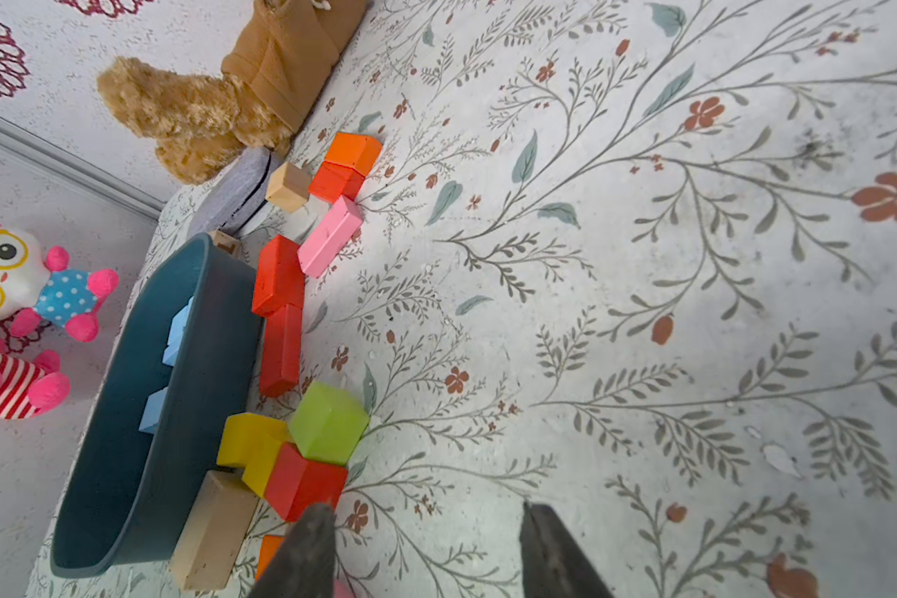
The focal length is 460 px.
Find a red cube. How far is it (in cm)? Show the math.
Location: (306, 482)
Edge pixels: (271, 474), (336, 503)
Apparent span = sqrt((336 - 271)**2 + (503 - 474)**2) = 71 px
True span ~ 4.0 cm
Depth = focal length * true span / apparent span = 460 * 4.0 / 71 = 25.9 cm
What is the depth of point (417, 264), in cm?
30.0
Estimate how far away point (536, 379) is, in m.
0.212
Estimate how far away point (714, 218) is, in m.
0.186
